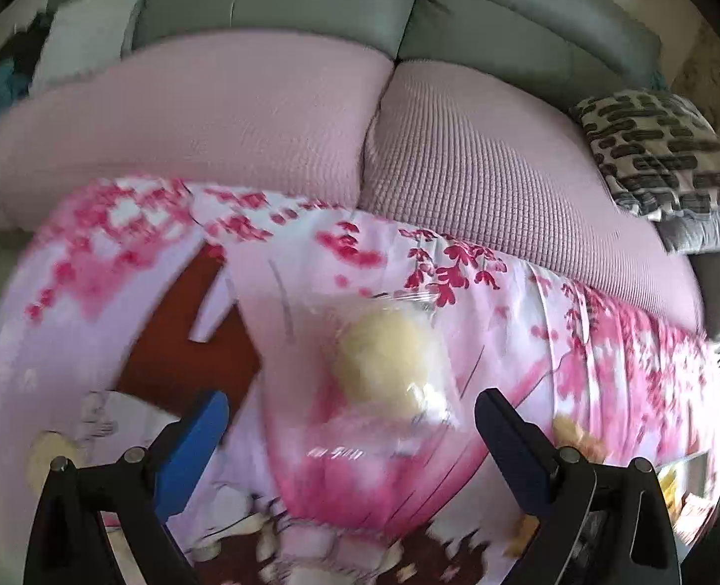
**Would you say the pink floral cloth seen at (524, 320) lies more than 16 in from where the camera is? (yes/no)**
No.

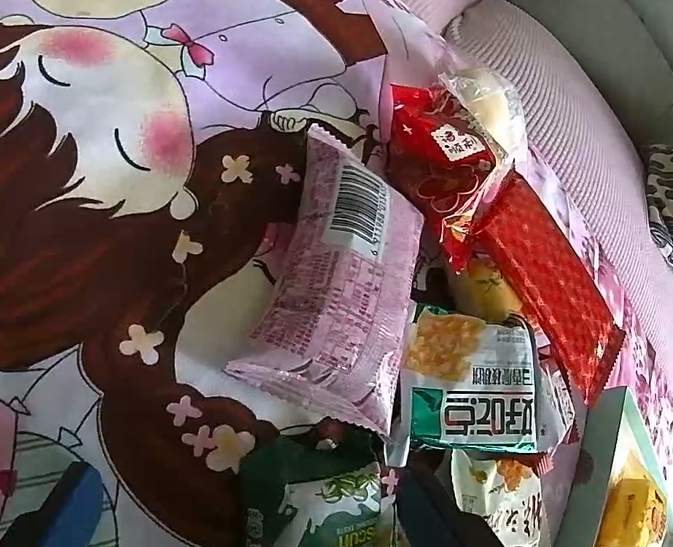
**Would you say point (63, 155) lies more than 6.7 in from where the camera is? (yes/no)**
No.

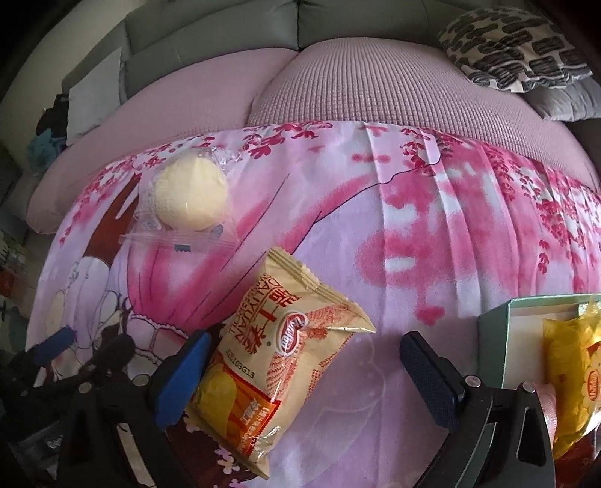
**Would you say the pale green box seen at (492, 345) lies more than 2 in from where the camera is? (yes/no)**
Yes.

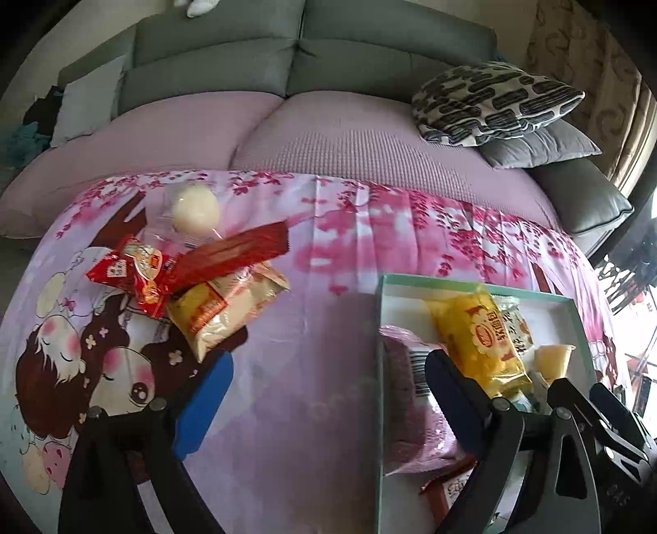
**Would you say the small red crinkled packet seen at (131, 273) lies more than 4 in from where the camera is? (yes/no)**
Yes.

